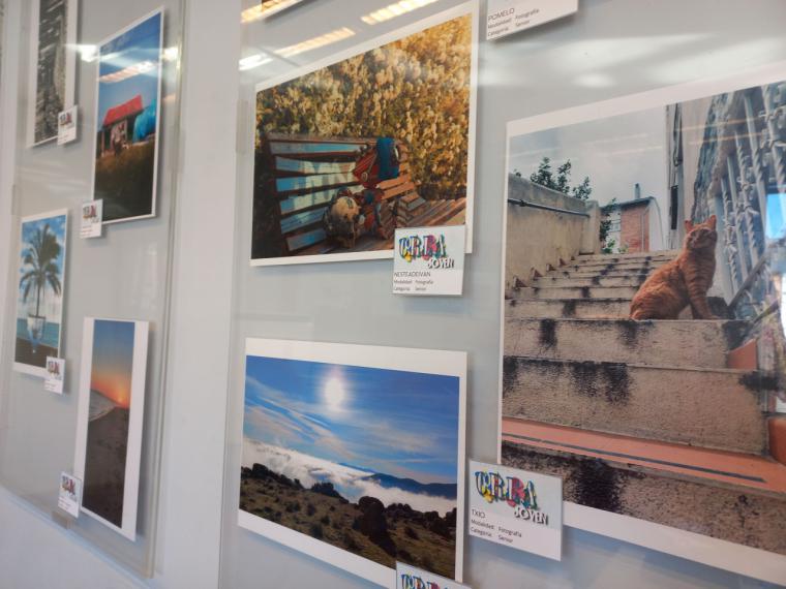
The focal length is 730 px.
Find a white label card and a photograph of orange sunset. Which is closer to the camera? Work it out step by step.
White label card: at (516, 508), depth ≈ 60.4 cm
Photograph of orange sunset: at (109, 419), depth ≈ 100.0 cm
Depths: 60.4 < 100.0
Closer: white label card
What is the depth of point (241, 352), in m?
0.825
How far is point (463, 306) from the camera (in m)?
0.651
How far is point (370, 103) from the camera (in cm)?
71.6
